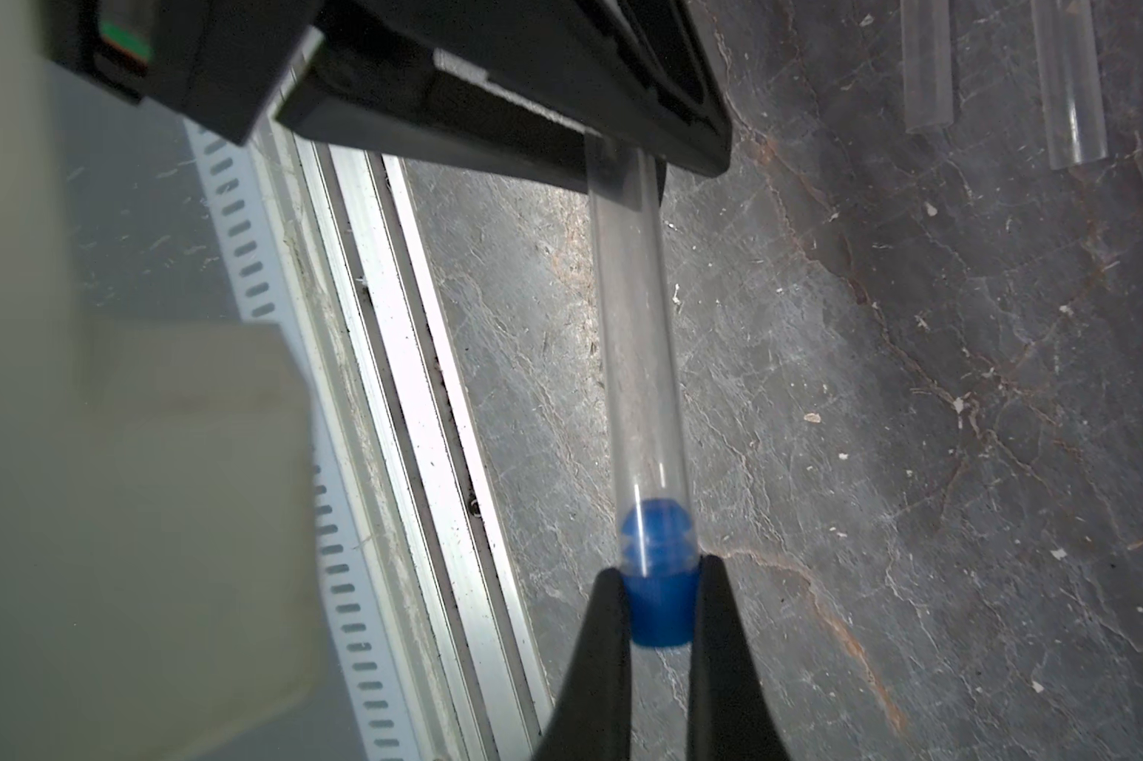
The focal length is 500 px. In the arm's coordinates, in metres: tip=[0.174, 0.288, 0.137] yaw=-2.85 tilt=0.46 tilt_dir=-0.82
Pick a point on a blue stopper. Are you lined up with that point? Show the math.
Blue stopper: at (655, 532)
Where the gripper would land: (712, 431)
Error right in the picture ~ 0.003 m
Error up in the picture ~ 0.017 m (measured parallel to the ground, though from here the point appears below the landing spot)
Picture right, in the arm's axes = (cos(yaw), sin(yaw)) = (cos(-2.85), sin(-2.85)) = (-0.958, -0.287)
Picture up, in the arm's axes = (-sin(yaw), cos(yaw)) = (0.287, -0.958)
Move = error right * picture right + error up * picture up = 0.003 * (-0.958, -0.287) + 0.017 * (0.287, -0.958) = (0.002, -0.017) m
Target = tip + move = (0.174, 0.288) + (0.002, -0.017) = (0.176, 0.271) m
Length of the move = sqrt(0.002**2 + (-0.017)**2) = 0.017 m
Lined up (within 0.02 m)? 0.017 < 0.02, so yes
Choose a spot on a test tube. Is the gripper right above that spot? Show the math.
Test tube: at (1074, 120)
Where the gripper would land: (712, 431)
Error right in the picture ~ 0.126 m
Error up in the picture ~ 0.113 m
Picture right, in the arm's axes = (cos(yaw), sin(yaw)) = (cos(-2.85), sin(-2.85)) = (-0.958, -0.287)
Picture up, in the arm's axes = (-sin(yaw), cos(yaw)) = (0.287, -0.958)
Move = error right * picture right + error up * picture up = 0.126 * (-0.958, -0.287) + 0.113 * (0.287, -0.958) = (-0.088, -0.144) m
Target = tip + move = (0.174, 0.288) + (-0.088, -0.144) = (0.086, 0.144) m
Length of the move = sqrt((-0.088)**2 + (-0.144)**2) = 0.169 m
Lined up (within 0.02 m)? 0.169 >= 0.02, so no
